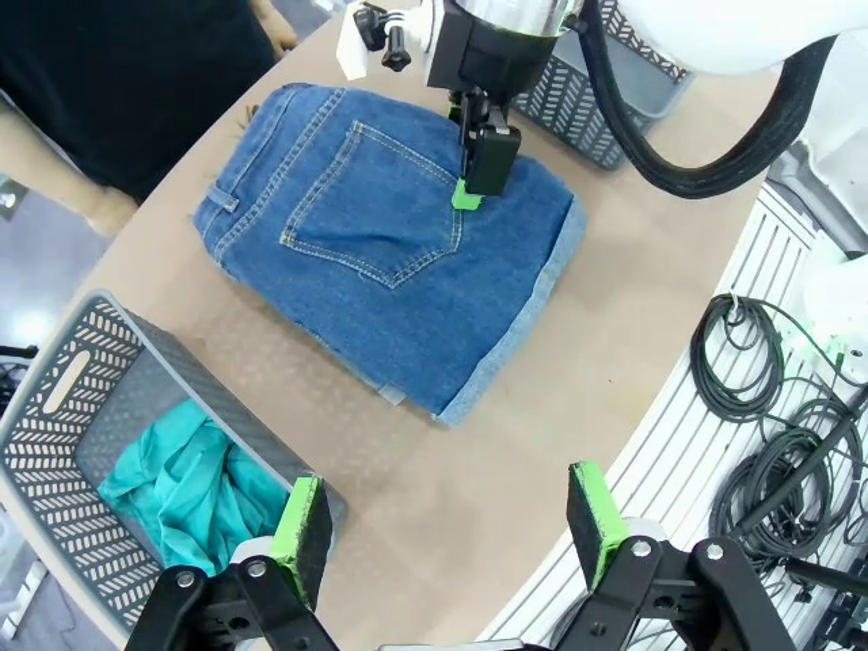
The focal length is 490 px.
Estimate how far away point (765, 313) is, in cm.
61.6
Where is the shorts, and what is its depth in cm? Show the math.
Position in the image: (395, 231)
Edge pixels: (319, 341), (453, 125)
Apparent size = sqrt((453 - 319)^2 + (341 - 125)^2) = 254 px
Real size ≈ 21.5 cm
Depth = focal length * real size / apparent size = 490 * 21.5 / 254 = 41.5 cm
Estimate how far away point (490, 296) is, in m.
0.411
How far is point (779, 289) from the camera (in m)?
0.638
